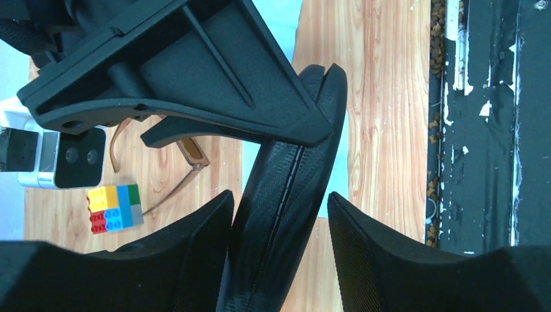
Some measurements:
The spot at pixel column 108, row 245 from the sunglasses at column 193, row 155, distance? 24.7 cm
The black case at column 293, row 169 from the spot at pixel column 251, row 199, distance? 2.4 cm
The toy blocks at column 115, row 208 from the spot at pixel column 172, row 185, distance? 8.5 cm
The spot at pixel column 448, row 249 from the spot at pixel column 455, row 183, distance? 6.9 cm
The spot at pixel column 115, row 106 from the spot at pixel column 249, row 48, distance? 6.1 cm
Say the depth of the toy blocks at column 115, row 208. 40.4 cm
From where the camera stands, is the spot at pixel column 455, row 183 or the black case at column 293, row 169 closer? The black case at column 293, row 169
